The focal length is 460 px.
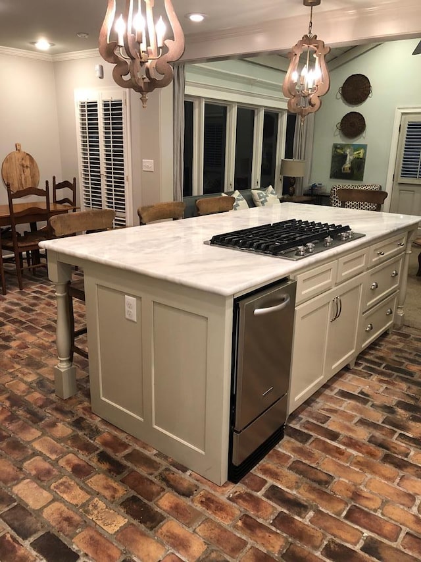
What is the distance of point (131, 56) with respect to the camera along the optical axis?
7.24 feet

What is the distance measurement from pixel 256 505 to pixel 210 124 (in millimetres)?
5562

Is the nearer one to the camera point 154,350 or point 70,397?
point 154,350

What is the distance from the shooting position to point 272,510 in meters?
1.96

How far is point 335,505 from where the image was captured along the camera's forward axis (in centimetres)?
201

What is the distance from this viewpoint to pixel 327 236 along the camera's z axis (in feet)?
8.96

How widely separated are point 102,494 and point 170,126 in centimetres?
427

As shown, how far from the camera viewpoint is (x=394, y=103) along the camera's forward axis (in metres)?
7.28

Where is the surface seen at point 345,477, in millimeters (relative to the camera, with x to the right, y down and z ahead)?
(641, 930, 2186)

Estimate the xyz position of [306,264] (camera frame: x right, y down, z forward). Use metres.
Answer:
(0.47, -0.08, 2.24)

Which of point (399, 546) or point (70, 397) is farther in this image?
point (70, 397)

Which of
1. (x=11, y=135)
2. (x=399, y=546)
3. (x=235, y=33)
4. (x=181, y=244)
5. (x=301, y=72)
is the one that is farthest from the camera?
(x=11, y=135)

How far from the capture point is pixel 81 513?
6.30 ft

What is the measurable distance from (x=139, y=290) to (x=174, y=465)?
0.87 meters

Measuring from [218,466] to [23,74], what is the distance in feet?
18.8

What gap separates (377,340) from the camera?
3.75 metres

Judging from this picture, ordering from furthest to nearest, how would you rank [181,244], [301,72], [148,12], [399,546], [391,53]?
[391,53]
[301,72]
[181,244]
[148,12]
[399,546]

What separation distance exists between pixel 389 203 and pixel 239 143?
2.73 meters

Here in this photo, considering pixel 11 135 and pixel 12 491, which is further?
pixel 11 135

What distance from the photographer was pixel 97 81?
5.80 metres

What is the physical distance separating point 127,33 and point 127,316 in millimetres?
1337

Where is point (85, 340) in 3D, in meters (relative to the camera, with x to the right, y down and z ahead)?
(-0.96, 0.46, 3.56)

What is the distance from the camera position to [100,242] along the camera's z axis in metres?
2.54
